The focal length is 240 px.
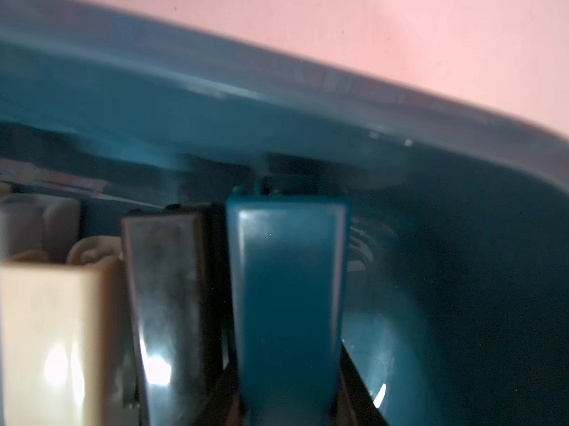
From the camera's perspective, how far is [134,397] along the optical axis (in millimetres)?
92

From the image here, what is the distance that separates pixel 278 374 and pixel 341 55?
4.54 inches

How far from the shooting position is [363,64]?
0.104m

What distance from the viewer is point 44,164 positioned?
0.101m

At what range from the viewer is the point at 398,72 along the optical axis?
0.104 meters

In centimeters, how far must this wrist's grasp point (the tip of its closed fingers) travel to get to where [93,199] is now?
10.2

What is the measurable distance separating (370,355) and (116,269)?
113 millimetres

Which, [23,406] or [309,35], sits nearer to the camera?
[23,406]

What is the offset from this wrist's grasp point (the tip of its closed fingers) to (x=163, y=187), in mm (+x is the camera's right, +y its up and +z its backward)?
(-55, 61, -8)

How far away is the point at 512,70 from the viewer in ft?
0.342

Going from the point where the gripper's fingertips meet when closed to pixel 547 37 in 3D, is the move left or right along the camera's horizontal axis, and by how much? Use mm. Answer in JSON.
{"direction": "right", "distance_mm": 114}

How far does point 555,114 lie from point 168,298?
17.8 centimetres

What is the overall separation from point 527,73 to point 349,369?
0.466ft

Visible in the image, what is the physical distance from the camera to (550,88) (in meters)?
0.105

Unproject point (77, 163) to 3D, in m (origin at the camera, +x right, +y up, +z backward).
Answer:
(-0.084, 0.019, -0.101)

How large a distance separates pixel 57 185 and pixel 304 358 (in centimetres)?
11.7

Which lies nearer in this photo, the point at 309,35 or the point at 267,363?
the point at 267,363

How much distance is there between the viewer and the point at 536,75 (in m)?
0.105

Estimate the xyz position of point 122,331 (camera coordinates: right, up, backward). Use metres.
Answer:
(-0.056, -0.038, -0.085)

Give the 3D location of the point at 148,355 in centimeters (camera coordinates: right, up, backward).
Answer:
(-4.2, -4.1, -7.5)

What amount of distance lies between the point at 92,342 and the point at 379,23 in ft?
0.504

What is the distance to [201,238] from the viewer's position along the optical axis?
0.073 metres

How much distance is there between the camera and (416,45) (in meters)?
0.103

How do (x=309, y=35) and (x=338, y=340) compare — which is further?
(x=309, y=35)
